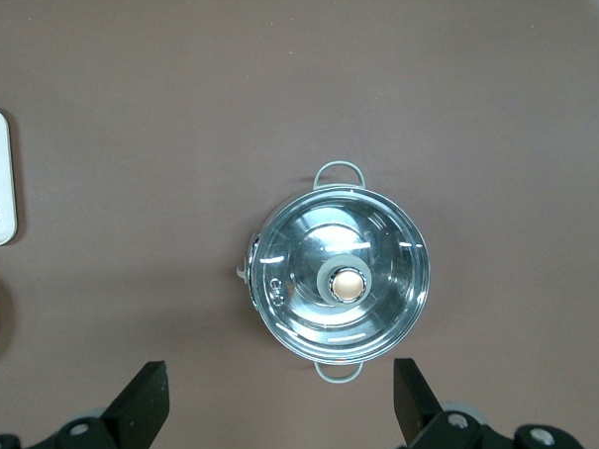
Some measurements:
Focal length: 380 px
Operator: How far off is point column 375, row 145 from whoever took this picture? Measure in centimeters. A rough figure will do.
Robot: Roughly 64cm from the viewpoint.
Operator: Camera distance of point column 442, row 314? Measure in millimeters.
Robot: It's about 656mm away.
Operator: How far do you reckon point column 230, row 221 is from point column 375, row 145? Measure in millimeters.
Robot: I get 272mm.
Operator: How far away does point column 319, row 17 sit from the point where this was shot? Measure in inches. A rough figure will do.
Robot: Approximately 25in.
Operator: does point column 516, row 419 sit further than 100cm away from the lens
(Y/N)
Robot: N
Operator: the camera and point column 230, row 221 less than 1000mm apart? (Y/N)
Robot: Y
